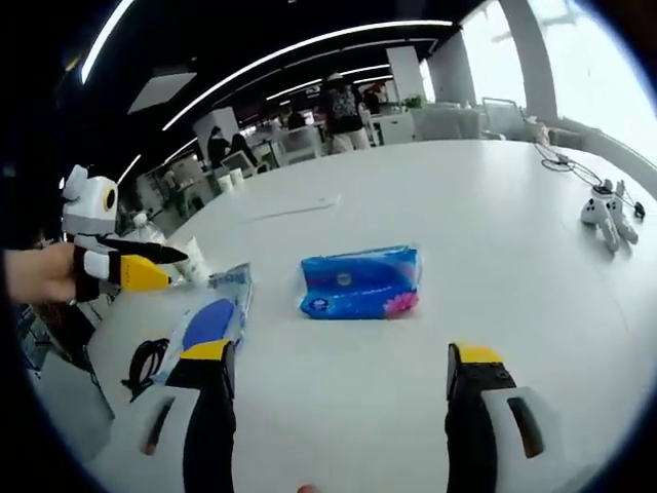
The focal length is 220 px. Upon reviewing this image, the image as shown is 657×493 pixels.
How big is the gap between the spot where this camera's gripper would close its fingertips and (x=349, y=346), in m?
0.08

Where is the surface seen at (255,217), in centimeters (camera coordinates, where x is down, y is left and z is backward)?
(-8.9, 22.4, -54.9)

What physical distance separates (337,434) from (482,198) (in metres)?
0.43

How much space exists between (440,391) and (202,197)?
493.7 cm

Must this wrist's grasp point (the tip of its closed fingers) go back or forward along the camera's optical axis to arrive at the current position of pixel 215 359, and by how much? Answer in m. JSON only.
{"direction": "back", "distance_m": 0.047}

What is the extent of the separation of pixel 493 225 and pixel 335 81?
2.42m

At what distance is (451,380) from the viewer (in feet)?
0.23

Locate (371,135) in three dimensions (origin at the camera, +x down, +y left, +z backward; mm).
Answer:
(-1561, -440, -2618)

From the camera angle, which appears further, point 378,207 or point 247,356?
point 378,207

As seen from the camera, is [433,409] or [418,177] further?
[418,177]

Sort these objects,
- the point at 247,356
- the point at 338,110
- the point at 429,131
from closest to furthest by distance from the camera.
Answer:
1. the point at 247,356
2. the point at 429,131
3. the point at 338,110

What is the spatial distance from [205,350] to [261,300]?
7.73 inches

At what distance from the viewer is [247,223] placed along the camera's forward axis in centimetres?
52.9

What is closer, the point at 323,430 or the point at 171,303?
the point at 323,430

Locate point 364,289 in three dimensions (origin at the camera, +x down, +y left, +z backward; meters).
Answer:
(0.043, -0.030, -0.240)

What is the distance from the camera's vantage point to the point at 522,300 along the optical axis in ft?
0.55

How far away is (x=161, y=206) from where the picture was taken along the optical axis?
3.98 meters

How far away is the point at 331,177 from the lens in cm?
65.8

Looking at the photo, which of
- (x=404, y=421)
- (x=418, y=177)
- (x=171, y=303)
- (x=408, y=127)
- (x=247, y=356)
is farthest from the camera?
(x=408, y=127)

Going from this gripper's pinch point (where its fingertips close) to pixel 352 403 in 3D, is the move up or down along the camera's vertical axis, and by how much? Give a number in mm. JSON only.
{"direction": "down", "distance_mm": 71}

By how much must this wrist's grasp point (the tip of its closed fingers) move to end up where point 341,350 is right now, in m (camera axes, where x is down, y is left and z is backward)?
(0.041, 0.009, -0.065)

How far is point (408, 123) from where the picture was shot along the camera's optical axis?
2517 mm

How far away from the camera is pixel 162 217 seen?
3.94 meters

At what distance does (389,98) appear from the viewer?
4262 mm

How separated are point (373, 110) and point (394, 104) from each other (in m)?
0.60

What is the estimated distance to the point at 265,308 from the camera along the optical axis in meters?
0.26

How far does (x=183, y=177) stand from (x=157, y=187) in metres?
0.78
